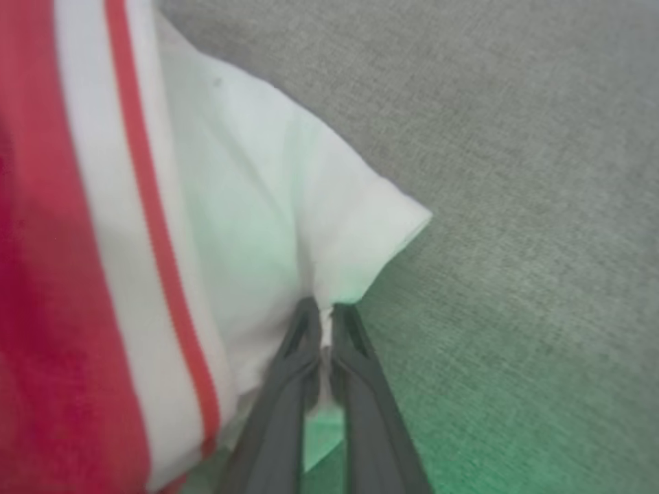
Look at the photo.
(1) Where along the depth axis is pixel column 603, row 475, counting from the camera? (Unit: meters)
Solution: 0.089 m
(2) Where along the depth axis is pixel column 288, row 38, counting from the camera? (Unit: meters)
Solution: 0.126 m
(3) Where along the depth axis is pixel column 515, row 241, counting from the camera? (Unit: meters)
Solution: 0.105 m
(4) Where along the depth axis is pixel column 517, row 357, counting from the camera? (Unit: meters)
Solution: 0.098 m
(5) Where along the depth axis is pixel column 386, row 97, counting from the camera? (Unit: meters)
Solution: 0.120 m
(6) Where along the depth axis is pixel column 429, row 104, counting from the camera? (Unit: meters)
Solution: 0.119 m
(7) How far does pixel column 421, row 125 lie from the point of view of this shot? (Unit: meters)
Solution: 0.117 m
